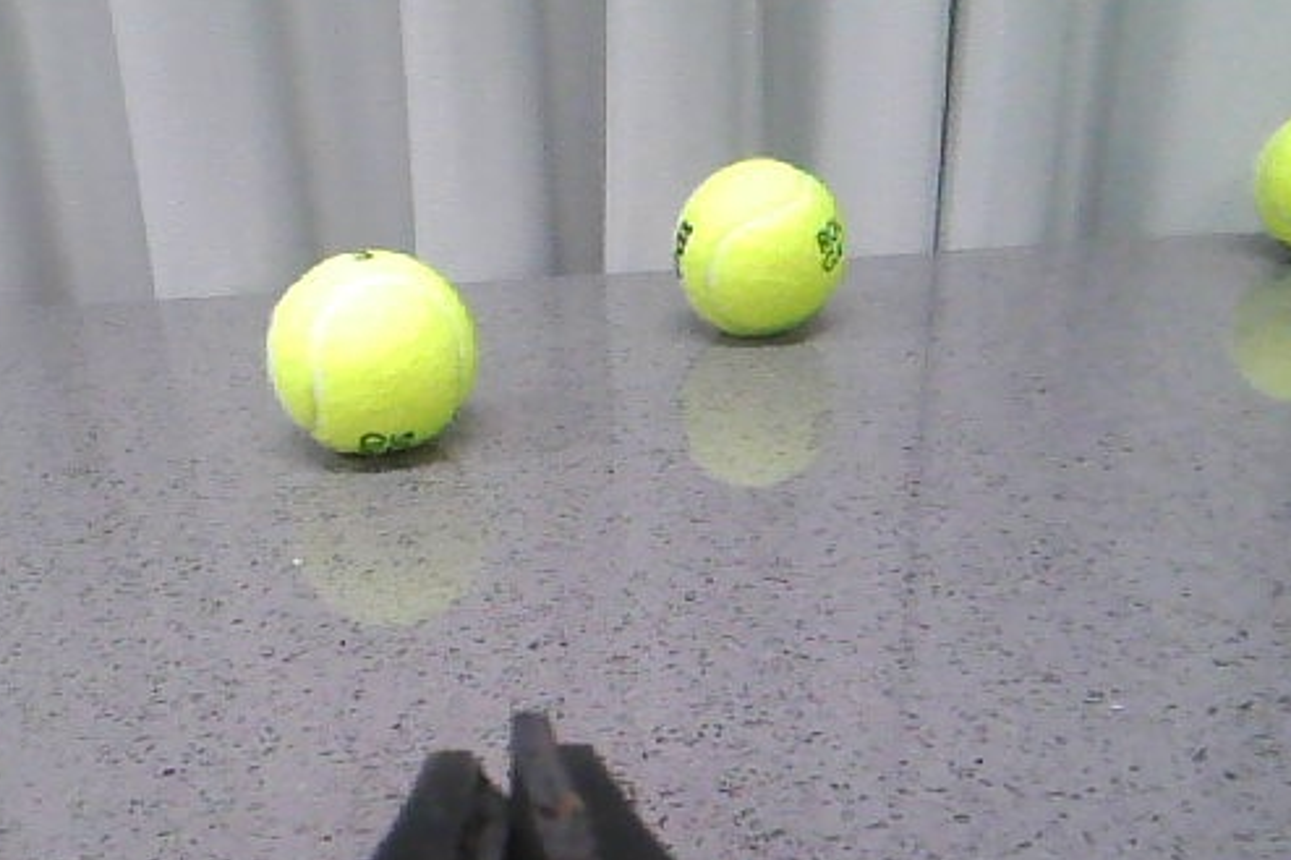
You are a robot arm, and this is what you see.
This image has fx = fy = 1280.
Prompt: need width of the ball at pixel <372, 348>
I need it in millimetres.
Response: About 70 mm

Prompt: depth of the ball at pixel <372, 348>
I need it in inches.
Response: About 16.4 in

